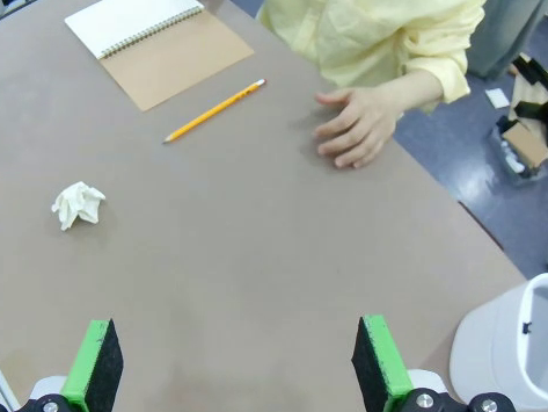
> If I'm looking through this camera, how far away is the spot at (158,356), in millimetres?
417
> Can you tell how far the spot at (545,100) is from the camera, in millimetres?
2079
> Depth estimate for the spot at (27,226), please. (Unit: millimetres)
459
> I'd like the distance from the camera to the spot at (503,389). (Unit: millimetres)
351
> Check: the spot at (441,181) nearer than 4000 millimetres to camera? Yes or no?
yes
